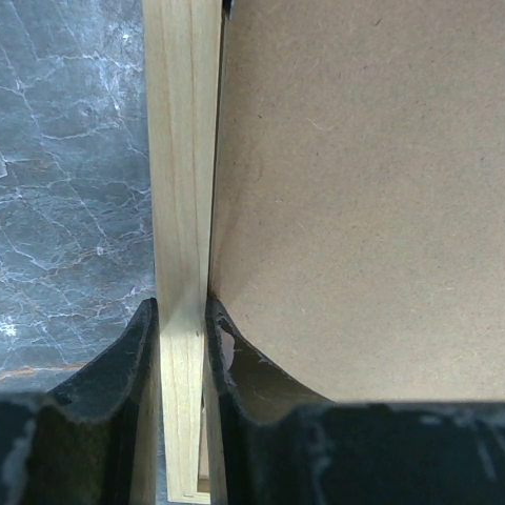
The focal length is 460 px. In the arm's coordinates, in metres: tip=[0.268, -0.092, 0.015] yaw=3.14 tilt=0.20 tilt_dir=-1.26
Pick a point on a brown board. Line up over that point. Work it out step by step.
Brown board: at (419, 268)
Where the gripper would land: (183, 310)
Gap right in the picture ≈ 0.069 m
Gap up in the picture ≈ 0.021 m
Picture right, in the arm's axes = (cos(yaw), sin(yaw)) = (cos(3.14), sin(3.14)) = (-1.000, 0.002)
Picture up, in the arm's axes = (-sin(yaw), cos(yaw)) = (-0.002, -1.000)
Move = gap right * picture right + gap up * picture up = 0.069 * (-1.000, 0.002) + 0.021 * (-0.002, -1.000) = (-0.069, -0.021) m
Target = tip + move = (0.268, -0.092) + (-0.069, -0.021) = (0.199, -0.113) m
Distance to move = sqrt((-0.069)^2 + (-0.021)^2) = 0.072 m
Lined up already (within 0.02 m)? 0.072 >= 0.02, so no
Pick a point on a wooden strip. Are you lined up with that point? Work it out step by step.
Wooden strip: at (180, 213)
Where the gripper would land: (183, 310)
Gap right in the picture ≈ -0.001 m
Gap up in the picture ≈ 0.040 m
Picture right, in the arm's axes = (cos(yaw), sin(yaw)) = (cos(3.14), sin(3.14)) = (-1.000, 0.002)
Picture up, in the arm's axes = (-sin(yaw), cos(yaw)) = (-0.002, -1.000)
Move = gap right * picture right + gap up * picture up = -0.001 * (-1.000, 0.002) + 0.040 * (-0.002, -1.000) = (0.001, -0.040) m
Target = tip + move = (0.268, -0.092) + (0.001, -0.040) = (0.269, -0.132) m
Distance to move = sqrt(0.001^2 + (-0.040)^2) = 0.040 m
Lined up (within 0.02 m)? 0.040 >= 0.02, so no
